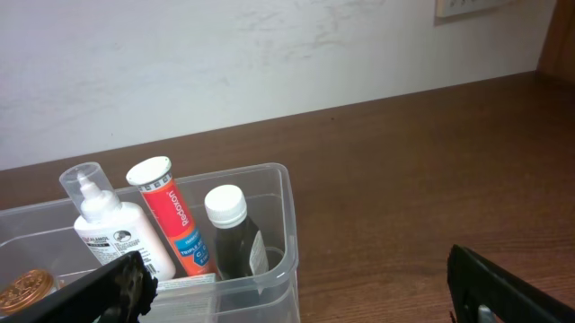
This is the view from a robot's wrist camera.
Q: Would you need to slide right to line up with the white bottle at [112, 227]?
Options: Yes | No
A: No
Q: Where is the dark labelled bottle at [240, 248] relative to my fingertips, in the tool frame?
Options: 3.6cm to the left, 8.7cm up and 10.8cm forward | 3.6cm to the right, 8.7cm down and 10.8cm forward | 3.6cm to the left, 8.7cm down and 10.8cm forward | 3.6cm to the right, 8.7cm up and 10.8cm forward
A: 3.6cm to the left, 8.7cm down and 10.8cm forward
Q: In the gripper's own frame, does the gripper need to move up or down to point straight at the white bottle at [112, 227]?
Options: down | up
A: down
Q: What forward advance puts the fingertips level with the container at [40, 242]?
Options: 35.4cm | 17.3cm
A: 17.3cm
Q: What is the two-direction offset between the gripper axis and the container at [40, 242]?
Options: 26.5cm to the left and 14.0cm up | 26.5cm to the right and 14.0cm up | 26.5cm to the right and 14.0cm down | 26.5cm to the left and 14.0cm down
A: 26.5cm to the left and 14.0cm down
